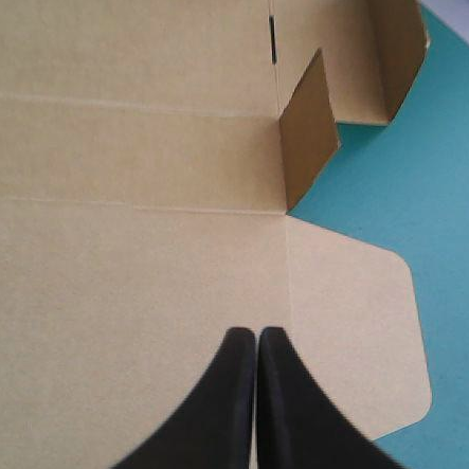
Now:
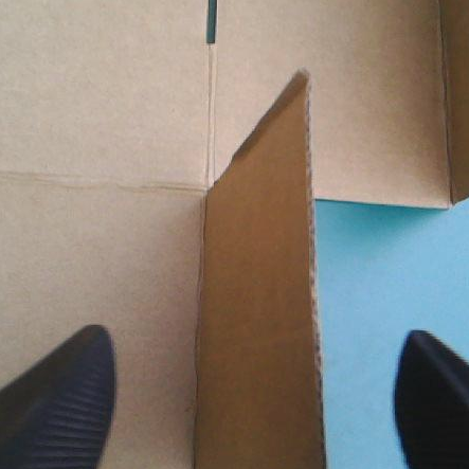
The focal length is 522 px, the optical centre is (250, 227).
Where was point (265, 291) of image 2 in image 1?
[314, 119]
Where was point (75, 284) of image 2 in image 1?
[229, 151]
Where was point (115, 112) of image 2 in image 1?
[237, 88]
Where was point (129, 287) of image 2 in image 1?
[251, 153]
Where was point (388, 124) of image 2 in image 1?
[357, 92]
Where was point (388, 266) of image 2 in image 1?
[362, 149]
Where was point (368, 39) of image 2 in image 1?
[346, 57]
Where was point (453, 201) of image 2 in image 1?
[389, 120]
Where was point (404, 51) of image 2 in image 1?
[363, 62]
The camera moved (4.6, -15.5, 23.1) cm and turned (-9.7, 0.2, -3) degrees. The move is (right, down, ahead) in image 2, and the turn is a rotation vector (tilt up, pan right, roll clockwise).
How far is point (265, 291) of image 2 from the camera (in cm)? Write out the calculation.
Same point in image 1: (314, 119)
Lens distortion: small
Without the rotation = (314, 119) rotated by (9.7, -0.2, 3) degrees = (324, 26)
Shift in y = 26 − 291 = -265 px
Pixels from centre = 26 − 227 = -201 px
Depth = (focal length × move down − pixels from centre × move ahead) / shift = (522 × (-15.5) − (-201) × 23.1) / (-265) = (-8091 − (-4643.1)) / (-265) = -3447.9 / (-265) = 13.0 cm
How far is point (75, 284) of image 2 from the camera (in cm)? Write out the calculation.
Same point in image 1: (229, 151)
Lens distortion: small
Without the rotation = (229, 151) rotated by (9.7, -0.2, 3) degrees = (233, 56)
Shift in y = 56 − 284 = -228 px
Pixels from centre = 56 − 227 = -171 px
Depth = (focal length × move down − pixels from centre × move ahead) / shift = (522 × (-15.5) − (-171) × 23.1) / (-228) = (-8091 − (-3950.1)) / (-228) = -4140.9 / (-228) = 18.2 cm
